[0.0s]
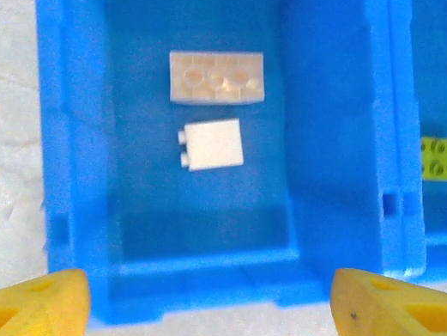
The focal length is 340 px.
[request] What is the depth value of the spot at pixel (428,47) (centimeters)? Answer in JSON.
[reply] {"answer_cm": 28}
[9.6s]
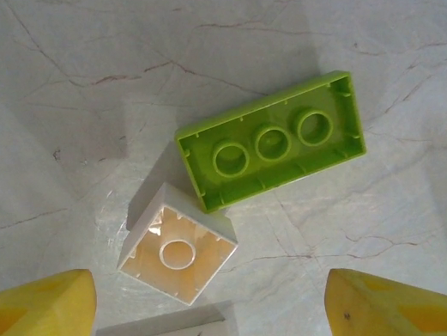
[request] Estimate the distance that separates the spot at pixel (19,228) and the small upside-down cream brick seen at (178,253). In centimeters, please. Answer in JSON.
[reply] {"answer_cm": 7}
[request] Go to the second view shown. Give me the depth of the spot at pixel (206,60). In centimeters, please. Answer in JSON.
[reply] {"answer_cm": 12}
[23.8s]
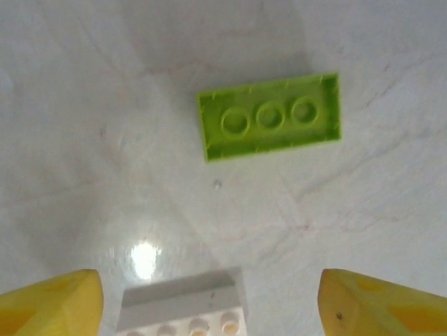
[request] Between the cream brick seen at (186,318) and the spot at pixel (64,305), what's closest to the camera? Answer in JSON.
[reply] {"answer": "spot at pixel (64,305)"}
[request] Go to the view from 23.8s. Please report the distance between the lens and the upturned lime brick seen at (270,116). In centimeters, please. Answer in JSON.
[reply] {"answer_cm": 15}
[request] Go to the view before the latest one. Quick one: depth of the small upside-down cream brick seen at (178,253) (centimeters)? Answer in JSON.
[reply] {"answer_cm": 12}
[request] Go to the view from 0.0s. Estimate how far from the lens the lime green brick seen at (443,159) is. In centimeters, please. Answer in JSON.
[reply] {"answer_cm": 26}
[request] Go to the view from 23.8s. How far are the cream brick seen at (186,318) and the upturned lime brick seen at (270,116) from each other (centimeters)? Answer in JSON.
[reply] {"answer_cm": 11}
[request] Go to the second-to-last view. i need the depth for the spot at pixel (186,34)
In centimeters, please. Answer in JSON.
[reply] {"answer_cm": 12}
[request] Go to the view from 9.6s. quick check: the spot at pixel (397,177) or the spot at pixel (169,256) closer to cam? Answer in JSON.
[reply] {"answer": "spot at pixel (169,256)"}
